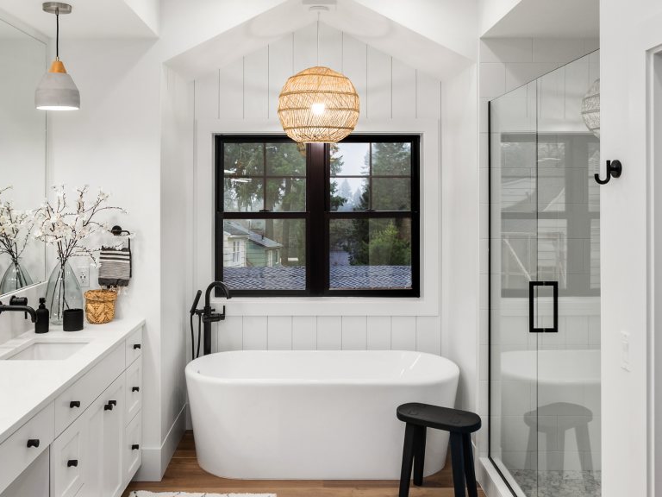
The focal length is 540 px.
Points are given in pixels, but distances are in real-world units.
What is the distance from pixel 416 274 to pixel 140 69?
82.2 inches

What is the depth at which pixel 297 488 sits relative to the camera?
2791mm

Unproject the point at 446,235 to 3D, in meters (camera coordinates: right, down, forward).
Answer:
(0.74, -0.08, 3.45)

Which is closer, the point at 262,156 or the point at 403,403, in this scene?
the point at 403,403

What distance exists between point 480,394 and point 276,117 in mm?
2092

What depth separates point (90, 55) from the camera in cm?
282

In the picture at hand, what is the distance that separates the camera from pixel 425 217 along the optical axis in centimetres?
349

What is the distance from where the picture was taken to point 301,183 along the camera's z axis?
11.8 feet

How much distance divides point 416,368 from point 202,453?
1357 millimetres

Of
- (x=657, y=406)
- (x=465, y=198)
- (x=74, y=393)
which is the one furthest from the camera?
(x=465, y=198)

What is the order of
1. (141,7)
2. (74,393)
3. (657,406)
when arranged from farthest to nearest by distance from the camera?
1. (141,7)
2. (74,393)
3. (657,406)

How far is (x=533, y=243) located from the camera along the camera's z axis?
240cm

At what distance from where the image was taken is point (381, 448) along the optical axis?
284cm

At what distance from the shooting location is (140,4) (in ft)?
8.30

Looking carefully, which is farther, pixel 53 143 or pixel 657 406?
pixel 53 143

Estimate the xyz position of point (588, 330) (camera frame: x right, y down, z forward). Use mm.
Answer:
(945, 299, 1980)

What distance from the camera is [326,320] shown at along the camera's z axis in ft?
11.6

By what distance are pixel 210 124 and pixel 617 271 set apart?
2605mm

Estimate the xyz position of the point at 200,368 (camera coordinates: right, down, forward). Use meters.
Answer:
(-0.78, 0.72, 3.18)

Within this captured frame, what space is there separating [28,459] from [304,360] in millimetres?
1999

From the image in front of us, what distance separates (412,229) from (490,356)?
104 cm

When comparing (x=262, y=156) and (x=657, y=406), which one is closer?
(x=657, y=406)

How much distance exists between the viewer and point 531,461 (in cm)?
241
